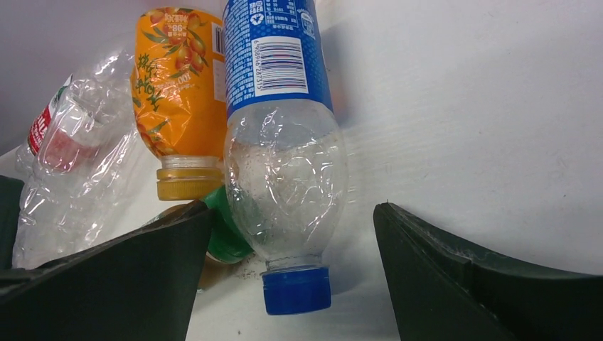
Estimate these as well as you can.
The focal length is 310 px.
Prompt: I'm wondering whether the blue cap near (296, 287) is less wide than 1.3 inches. (yes/no)
Response: yes

Prompt: In the real world, how long is the blue cap near (296, 287)? Spell it out.
Response: one inch

Prompt: How far is the bottle near (285, 156) from where the picture was taken? Spell it out.
Response: six inches

Prompt: please estimate depth for the blue cap near (296, 287)
Spell it out.
Response: five inches

